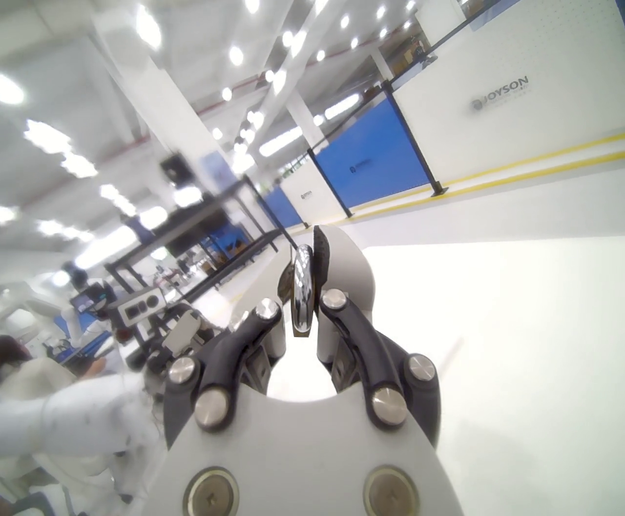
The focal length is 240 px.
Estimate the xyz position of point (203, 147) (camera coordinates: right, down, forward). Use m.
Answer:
(-0.947, -0.930, 2.092)

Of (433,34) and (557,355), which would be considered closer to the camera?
(557,355)

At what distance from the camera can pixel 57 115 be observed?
2.216m

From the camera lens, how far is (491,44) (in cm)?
138.0

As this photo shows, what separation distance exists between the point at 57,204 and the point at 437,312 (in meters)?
5.025

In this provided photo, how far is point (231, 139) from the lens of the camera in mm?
4820

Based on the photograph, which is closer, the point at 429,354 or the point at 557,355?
the point at 557,355

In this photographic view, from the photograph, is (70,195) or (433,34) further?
(433,34)

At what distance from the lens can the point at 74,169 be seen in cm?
303.1

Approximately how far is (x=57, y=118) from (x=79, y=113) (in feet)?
0.717

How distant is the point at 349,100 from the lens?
489.8 centimetres

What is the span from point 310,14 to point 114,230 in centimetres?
474.6

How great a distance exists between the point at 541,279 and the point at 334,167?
3093 mm

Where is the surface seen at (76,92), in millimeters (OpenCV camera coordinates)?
(-2320, -1591, 2141)

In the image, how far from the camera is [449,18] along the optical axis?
13.604 feet

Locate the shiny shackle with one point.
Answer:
(303, 287)

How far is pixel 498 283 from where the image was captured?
1.172 ft

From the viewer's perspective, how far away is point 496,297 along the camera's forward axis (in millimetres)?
340
